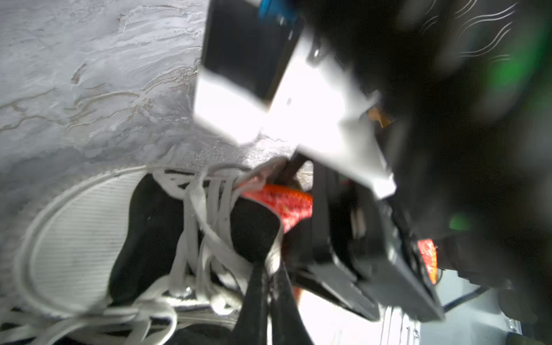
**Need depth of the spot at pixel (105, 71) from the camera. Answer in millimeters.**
191 mm

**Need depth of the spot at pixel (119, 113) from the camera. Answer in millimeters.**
188 mm

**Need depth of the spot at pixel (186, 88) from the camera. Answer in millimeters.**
229 mm

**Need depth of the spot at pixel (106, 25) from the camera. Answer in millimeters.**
202 mm

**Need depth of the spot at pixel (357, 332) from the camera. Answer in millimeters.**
269 mm

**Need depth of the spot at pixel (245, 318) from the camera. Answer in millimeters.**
62 mm

